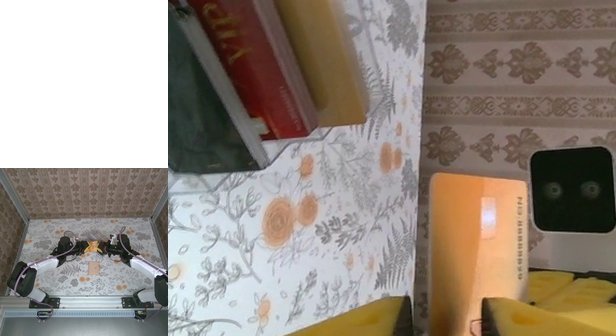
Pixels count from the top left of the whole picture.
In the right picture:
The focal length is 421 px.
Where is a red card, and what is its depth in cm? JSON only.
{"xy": [253, 54], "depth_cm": 19.8}
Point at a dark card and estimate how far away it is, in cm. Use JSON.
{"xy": [178, 97], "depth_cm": 19.6}
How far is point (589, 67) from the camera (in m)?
0.655
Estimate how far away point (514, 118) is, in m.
0.689
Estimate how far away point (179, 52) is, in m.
0.180
